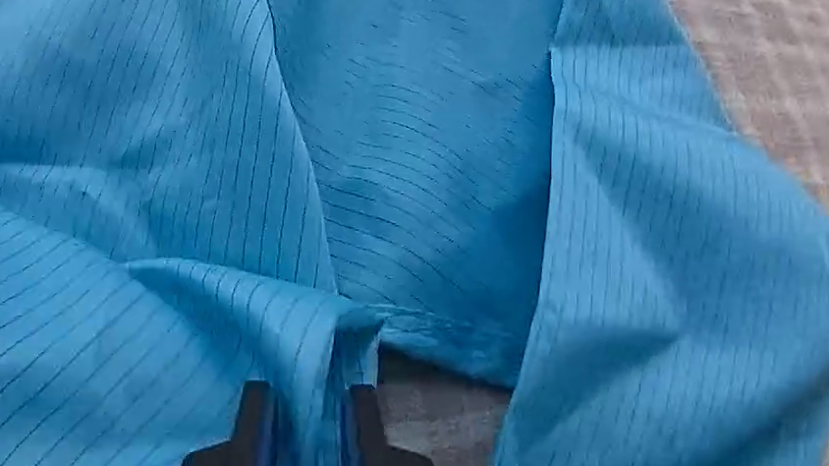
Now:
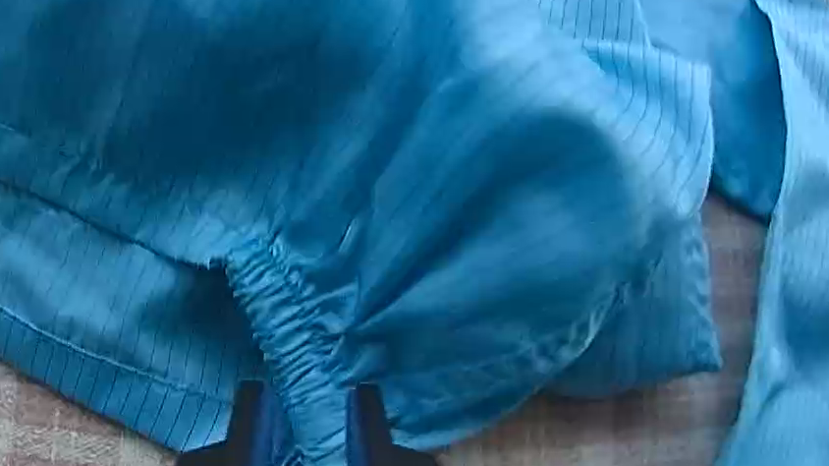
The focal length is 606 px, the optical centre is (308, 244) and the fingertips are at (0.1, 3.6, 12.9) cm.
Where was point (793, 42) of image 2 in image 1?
[587, 125]
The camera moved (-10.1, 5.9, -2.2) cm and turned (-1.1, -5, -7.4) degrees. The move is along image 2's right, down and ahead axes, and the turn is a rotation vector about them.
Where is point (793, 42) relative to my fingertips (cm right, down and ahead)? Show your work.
In image 1: (587, 125)
Lens distortion: too large to triangulate
Depth ≈ 18.1 cm
Right of the camera ≈ 20.2 cm
Down from the camera ≈ -8.4 cm
Offset = (right, down, depth) - fingertips = (20.2, -8.4, 18.1) - (0.1, 3.6, 12.9) = (20.1, -12.0, 5.2) cm
Between the fingers? no
